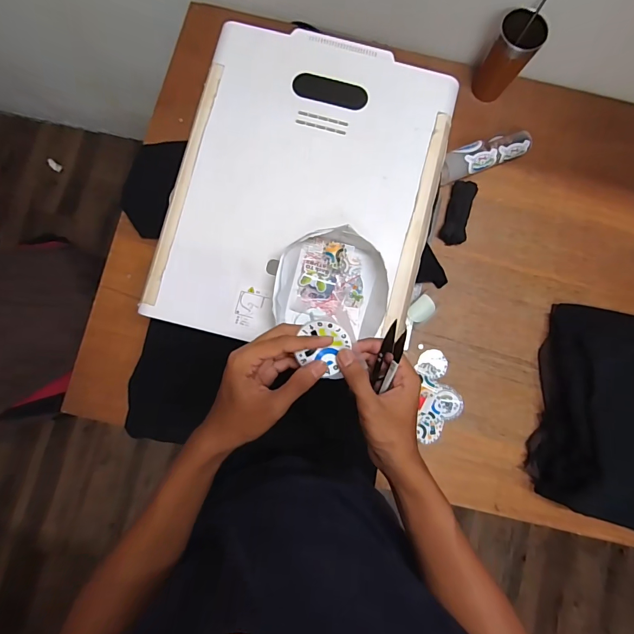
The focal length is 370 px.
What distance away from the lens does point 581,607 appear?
1471 mm

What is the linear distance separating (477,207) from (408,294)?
31.9cm

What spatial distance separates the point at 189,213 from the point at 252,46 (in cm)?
29.4

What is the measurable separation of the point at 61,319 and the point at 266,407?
3.647 ft

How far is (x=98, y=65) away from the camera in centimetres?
159.8

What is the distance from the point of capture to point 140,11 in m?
1.603

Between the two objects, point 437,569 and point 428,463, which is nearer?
point 437,569

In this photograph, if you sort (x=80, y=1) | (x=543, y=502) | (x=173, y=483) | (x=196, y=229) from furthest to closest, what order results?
(x=80, y=1)
(x=543, y=502)
(x=196, y=229)
(x=173, y=483)

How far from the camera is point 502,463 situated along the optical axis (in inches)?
28.59

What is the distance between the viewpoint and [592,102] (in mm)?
757

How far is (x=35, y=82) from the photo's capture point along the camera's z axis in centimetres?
157.2

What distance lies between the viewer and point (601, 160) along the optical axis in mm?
772

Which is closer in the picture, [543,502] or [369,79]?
[369,79]

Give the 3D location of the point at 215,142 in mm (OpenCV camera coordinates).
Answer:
(-159, -275, 589)

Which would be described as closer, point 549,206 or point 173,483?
point 173,483

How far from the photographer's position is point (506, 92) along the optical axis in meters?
0.797

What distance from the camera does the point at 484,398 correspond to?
0.735 meters

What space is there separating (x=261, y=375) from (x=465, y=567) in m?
0.277

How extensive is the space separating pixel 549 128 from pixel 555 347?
45.4 centimetres

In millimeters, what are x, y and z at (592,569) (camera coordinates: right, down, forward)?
(1087, 999, 1480)

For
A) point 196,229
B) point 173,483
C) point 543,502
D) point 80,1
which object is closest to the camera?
point 173,483

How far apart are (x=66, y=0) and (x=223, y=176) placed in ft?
4.972

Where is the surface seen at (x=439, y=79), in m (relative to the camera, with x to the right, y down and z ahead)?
(0.201, -0.389, 0.615)
